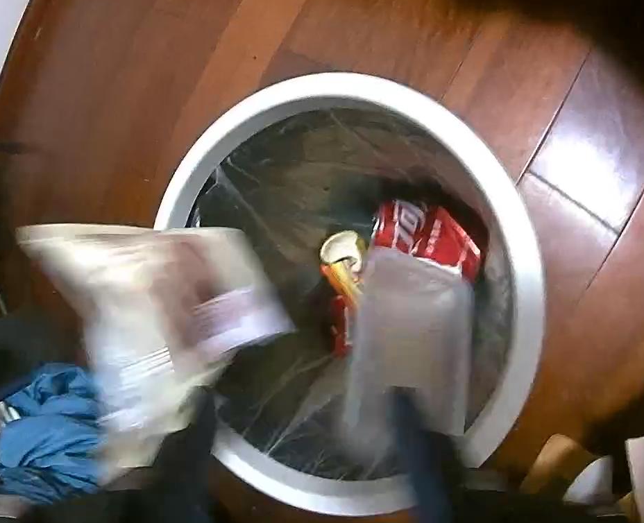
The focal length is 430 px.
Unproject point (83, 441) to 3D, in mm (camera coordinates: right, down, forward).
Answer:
(-344, 257, 509)

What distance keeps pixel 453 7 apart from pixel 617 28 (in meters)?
0.197

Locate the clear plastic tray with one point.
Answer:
[413, 331]

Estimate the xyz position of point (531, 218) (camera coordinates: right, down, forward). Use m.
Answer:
(0.218, -0.047, 0.406)

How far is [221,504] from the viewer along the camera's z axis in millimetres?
618

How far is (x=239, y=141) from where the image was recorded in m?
0.256

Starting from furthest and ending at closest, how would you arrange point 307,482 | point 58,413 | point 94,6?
1. point 94,6
2. point 58,413
3. point 307,482

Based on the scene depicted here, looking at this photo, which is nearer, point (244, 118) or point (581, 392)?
point (244, 118)

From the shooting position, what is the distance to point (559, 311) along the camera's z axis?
1.294 ft

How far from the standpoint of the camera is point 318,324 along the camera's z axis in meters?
0.403

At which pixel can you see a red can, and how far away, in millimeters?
(427,237), 373 millimeters

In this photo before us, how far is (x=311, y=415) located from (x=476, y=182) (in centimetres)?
21.2

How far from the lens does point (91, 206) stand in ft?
2.504

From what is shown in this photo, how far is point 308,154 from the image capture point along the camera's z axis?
291 millimetres

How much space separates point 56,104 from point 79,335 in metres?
0.568

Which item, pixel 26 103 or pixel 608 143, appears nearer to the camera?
pixel 608 143

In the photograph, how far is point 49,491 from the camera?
467 millimetres

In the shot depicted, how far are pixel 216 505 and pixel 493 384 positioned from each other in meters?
0.618

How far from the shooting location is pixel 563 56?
37.4 centimetres

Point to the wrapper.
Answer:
(170,317)
